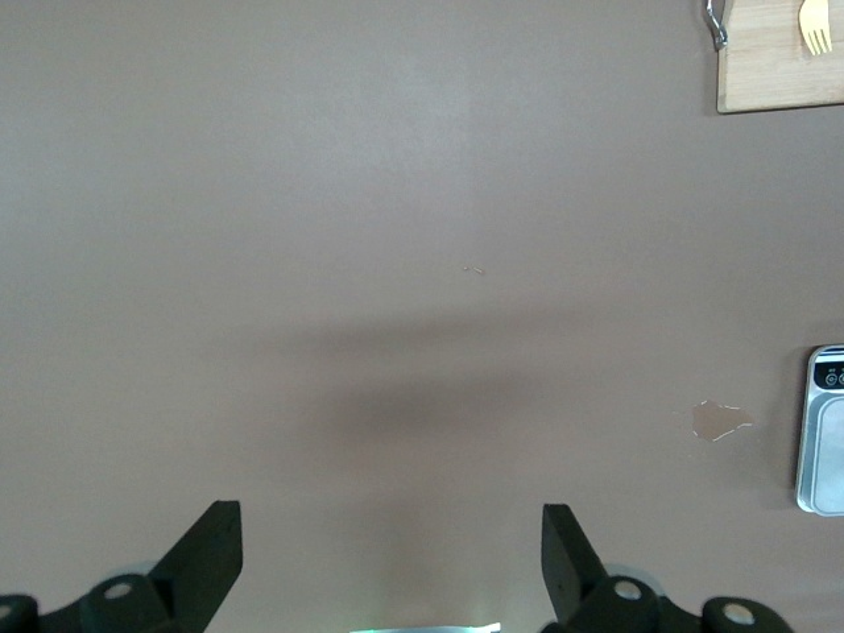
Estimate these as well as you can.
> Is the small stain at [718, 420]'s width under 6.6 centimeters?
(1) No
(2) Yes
(2)
